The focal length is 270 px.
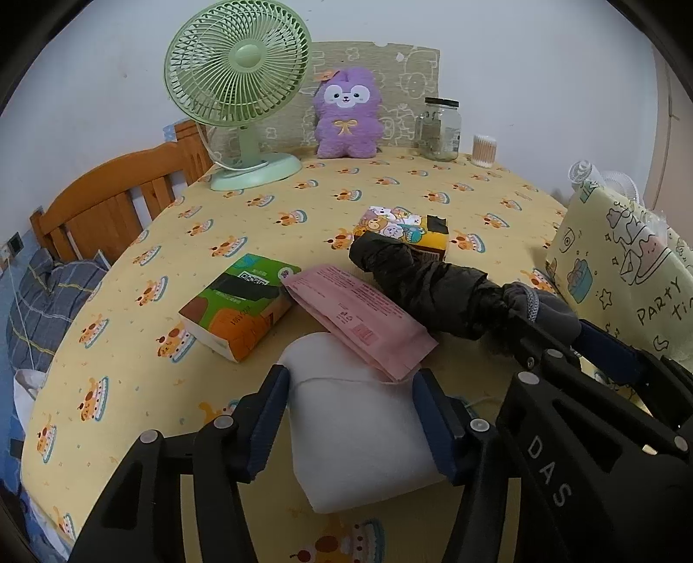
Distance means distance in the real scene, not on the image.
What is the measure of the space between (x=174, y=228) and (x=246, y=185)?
141mm

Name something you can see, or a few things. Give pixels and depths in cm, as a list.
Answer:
- flat pink paper packet [360,321]: 13.5 cm
- purple plush rabbit [347,115]: 42.2 cm
- yellow cake-print cloth [143,303]: 18.5 cm
- folded white soft cloth [355,433]: 8.9 cm
- cartoon-print tissue box [403,228]: 20.3 cm
- pale green desk fan [238,87]: 24.2 cm

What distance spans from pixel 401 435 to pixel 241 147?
1.597ft

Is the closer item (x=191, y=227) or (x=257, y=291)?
(x=257, y=291)

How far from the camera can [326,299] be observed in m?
0.15

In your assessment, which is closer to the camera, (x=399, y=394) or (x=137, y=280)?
(x=399, y=394)

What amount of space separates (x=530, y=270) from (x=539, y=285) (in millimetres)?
21

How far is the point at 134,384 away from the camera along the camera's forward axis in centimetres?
12.9

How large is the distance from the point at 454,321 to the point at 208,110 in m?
0.38

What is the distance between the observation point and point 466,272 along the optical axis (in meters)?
0.14

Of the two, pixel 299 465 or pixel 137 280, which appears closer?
pixel 299 465

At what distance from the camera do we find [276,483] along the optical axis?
9.7cm

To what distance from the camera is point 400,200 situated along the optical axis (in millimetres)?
311

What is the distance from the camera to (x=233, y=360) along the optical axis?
0.14 metres

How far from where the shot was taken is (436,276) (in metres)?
0.14

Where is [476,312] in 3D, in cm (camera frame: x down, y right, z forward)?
(0.5, 6.3, 12.2)

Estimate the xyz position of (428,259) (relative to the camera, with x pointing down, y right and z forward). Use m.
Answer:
(-0.025, 0.046, 0.152)

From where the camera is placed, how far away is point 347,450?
0.280 ft
